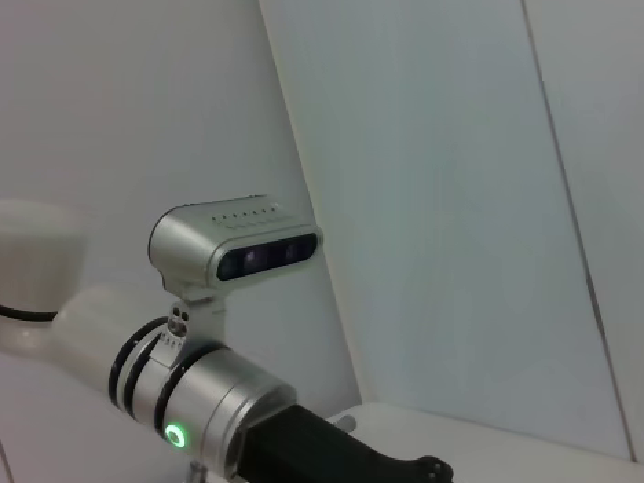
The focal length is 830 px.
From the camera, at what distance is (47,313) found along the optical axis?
498mm

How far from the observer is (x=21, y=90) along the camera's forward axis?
0.86m

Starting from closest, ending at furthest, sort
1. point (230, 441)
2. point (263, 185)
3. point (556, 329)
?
point (230, 441) < point (556, 329) < point (263, 185)

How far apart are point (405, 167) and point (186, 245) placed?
430mm

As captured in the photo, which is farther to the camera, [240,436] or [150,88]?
[150,88]

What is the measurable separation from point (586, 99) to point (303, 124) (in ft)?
1.50

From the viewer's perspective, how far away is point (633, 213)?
592mm

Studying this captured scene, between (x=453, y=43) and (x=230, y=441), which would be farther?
(x=453, y=43)

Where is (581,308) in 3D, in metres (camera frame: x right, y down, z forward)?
(0.209, 0.054, 0.661)

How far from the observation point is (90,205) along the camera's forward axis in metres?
0.89

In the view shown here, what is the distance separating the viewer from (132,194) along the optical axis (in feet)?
3.02

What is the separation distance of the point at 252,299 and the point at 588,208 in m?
0.47

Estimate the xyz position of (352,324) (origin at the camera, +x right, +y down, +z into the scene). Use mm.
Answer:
(38, 101, 1016)

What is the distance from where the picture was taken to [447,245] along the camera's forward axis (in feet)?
2.63

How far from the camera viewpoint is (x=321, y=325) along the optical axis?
3.409 ft

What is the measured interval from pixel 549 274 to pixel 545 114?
133mm

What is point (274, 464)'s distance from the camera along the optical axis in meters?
0.42

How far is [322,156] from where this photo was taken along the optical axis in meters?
0.98

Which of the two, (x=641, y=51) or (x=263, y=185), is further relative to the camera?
(x=263, y=185)

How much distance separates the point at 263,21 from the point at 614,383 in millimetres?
617

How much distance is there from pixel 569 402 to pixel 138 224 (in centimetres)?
48.9

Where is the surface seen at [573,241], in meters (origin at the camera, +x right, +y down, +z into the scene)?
(0.199, 0.000, 0.652)

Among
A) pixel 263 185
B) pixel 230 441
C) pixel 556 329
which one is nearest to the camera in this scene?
pixel 230 441
